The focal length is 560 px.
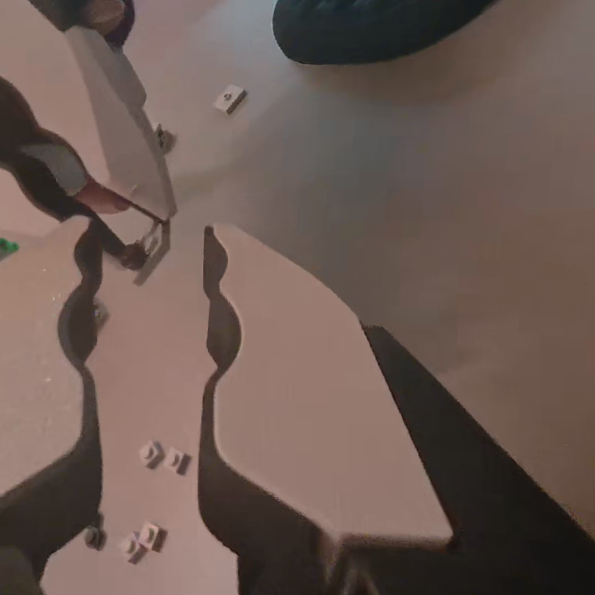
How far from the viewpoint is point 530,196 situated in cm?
20.0

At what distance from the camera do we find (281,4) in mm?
304

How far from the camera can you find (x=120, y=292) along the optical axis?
290 mm

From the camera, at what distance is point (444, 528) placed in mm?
71

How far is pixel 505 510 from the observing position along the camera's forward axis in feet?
0.248

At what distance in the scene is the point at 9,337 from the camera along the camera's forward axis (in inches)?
3.19

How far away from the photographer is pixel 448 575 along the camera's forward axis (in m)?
0.067

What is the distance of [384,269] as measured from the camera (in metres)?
0.214

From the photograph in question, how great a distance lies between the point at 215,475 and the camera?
7.2 cm
